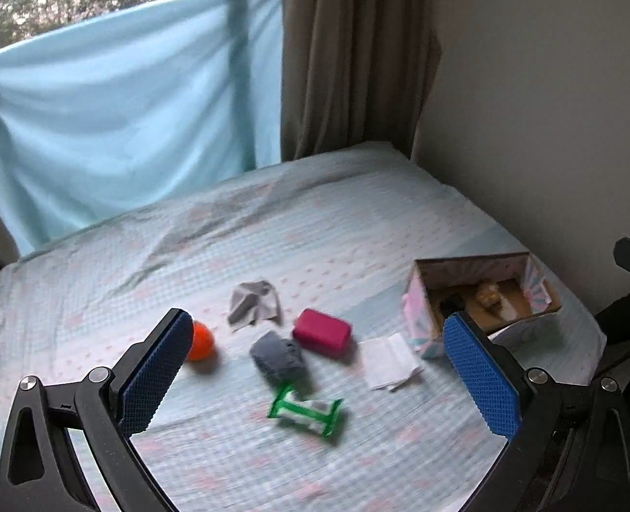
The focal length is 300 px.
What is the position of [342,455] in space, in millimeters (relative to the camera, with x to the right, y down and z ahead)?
(44, 340, 423)

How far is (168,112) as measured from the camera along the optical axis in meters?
0.823

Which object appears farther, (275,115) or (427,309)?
(275,115)

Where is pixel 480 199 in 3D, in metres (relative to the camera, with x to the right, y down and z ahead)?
(0.623, -0.205, 0.990)

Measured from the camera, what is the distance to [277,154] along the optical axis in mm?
1100

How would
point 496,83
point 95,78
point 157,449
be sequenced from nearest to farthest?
1. point 157,449
2. point 95,78
3. point 496,83

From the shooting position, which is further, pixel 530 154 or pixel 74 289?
pixel 530 154

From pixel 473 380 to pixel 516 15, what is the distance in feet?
3.283

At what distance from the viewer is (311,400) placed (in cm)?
47.7

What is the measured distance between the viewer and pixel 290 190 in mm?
878

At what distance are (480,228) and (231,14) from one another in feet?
3.425

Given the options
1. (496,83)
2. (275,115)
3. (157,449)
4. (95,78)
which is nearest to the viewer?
(157,449)

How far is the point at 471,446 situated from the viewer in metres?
0.402

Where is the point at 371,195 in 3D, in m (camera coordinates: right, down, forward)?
(0.175, -0.186, 0.895)

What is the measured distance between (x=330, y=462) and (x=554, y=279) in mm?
746

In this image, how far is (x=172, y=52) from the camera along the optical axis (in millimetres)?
691

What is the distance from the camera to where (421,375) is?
52.0 cm

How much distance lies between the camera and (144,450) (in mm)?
394

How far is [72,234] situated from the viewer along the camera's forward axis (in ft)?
2.505

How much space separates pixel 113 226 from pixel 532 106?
135.3 centimetres

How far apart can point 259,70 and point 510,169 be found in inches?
36.70

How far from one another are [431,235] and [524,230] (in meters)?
0.413
